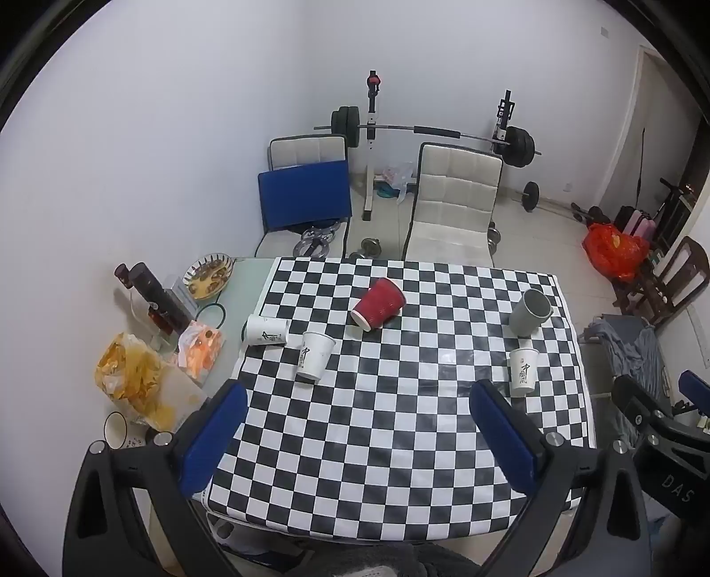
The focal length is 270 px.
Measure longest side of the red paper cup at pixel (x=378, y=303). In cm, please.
around 12.2 centimeters
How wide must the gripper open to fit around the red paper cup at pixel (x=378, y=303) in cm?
around 8.2 centimeters
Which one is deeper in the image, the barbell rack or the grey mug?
the barbell rack
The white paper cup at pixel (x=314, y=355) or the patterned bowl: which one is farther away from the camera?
the patterned bowl
